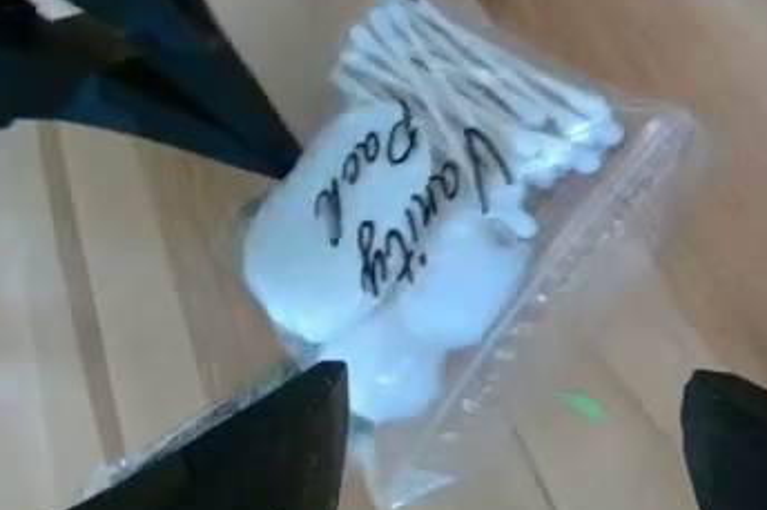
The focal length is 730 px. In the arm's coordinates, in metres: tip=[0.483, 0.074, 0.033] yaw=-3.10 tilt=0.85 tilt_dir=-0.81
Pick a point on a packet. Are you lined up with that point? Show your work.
Packet: at (426, 246)
Spot straight below the gripper: (626, 404)
Gap right in the image ≈ -0.031 m
Gap up in the image ≈ 0.032 m
Image right, in the arm's axes = (cos(yaw), sin(yaw)) = (cos(-3.10), sin(-3.10)) = (-0.999, -0.042)
Image up, in the arm's axes = (-sin(yaw), cos(yaw)) = (0.042, -0.999)
Move = gap right × image right + gap up × image up = -0.031 × (-0.999, -0.042) + 0.032 × (0.042, -0.999) = (0.032, -0.031) m
New position = tip + move = (0.483, 0.074) + (0.032, -0.031) = (0.515, 0.043) m
Distance to move = √(0.032² + (-0.031)²) = 0.045 m
Lined up (within 0.02 m)? 0.045 ≥ 0.02, so no
